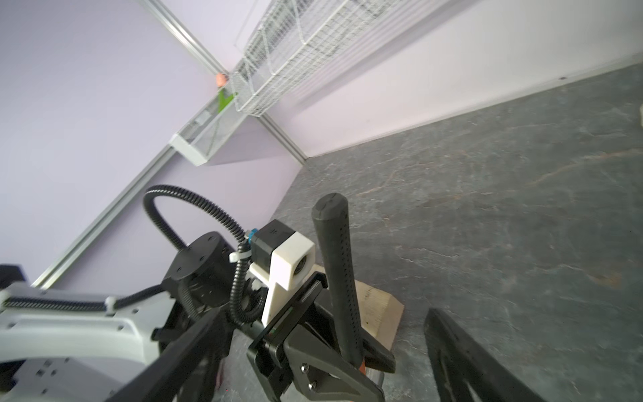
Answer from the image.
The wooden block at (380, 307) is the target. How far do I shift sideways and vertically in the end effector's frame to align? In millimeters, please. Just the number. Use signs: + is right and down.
[76, 176]

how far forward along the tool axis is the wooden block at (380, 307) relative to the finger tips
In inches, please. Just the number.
5.9

